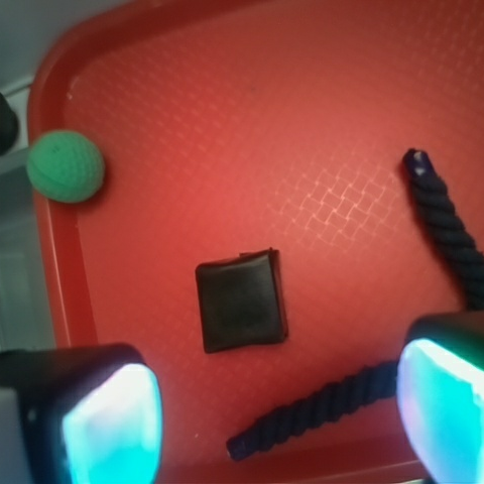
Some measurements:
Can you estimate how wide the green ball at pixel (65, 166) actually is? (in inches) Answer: The green ball at pixel (65, 166): about 1.5 inches.
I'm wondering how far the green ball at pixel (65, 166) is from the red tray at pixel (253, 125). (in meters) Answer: About 0.104 meters apart.
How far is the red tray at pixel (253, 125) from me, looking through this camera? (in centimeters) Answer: The camera is 19.1 centimeters from the red tray at pixel (253, 125).
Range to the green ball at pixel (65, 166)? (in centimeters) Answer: I'd say 16.9 centimeters.
